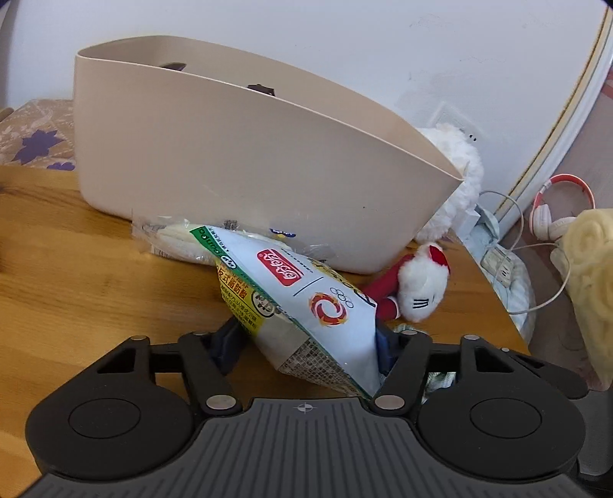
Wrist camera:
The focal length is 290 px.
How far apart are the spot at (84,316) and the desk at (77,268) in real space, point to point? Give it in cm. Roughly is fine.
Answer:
4 cm
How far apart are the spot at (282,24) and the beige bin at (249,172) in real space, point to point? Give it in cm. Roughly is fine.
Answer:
29 cm
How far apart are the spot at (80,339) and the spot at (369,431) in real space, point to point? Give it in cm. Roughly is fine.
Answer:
17 cm
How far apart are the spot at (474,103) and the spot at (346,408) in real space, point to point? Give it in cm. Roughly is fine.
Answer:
60 cm
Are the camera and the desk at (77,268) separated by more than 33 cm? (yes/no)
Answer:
no
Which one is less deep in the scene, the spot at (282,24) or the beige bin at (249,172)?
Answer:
the beige bin at (249,172)
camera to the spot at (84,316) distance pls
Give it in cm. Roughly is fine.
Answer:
14 cm
